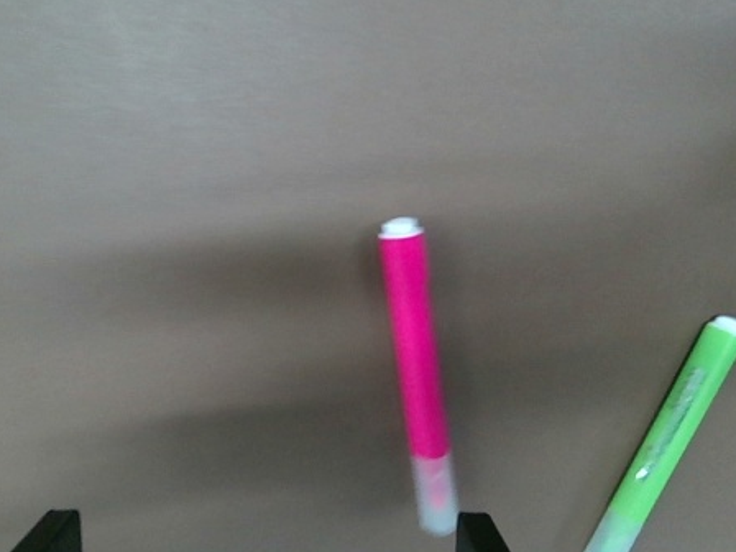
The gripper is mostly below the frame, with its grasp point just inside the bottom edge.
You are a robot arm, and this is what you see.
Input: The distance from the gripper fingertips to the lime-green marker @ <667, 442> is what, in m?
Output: 0.194
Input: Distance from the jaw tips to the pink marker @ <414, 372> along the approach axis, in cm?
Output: 8.6
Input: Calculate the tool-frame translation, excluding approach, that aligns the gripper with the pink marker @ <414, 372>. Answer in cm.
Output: right: 5.1, up: 2.1
